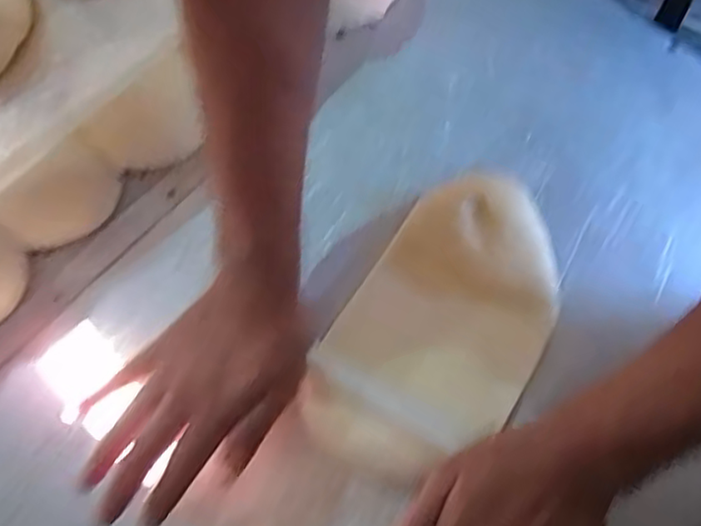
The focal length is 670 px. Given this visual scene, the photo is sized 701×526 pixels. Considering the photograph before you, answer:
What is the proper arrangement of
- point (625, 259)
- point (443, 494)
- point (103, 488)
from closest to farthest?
point (443, 494) < point (103, 488) < point (625, 259)

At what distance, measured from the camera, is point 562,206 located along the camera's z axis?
0.47m

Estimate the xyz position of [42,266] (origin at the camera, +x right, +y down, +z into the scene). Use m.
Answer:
(-0.230, 0.003, 0.495)

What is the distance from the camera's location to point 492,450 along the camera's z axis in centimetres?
36.4

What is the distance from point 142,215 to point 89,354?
0.11m

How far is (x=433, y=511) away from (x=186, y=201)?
11.36 inches

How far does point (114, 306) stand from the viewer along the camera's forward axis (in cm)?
48.7

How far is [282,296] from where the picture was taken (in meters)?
0.40

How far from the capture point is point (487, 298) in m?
0.43

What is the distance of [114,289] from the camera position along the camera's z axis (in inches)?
19.42

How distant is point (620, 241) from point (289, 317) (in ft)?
0.77

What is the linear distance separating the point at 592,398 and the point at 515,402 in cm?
8.8

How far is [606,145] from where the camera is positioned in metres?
0.48

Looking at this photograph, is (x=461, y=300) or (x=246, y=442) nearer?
(x=246, y=442)

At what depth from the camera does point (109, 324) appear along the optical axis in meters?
0.48

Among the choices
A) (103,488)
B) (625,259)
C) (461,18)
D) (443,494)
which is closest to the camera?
(443,494)

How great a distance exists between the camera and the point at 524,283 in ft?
1.42

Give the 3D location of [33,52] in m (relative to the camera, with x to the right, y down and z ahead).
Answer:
(-0.232, -0.154, 0.487)

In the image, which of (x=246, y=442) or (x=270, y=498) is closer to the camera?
(x=246, y=442)

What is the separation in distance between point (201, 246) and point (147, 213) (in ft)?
0.17

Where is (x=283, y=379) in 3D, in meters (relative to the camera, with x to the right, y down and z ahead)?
(-0.040, 0.070, 0.399)

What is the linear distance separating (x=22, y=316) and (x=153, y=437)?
0.555 ft
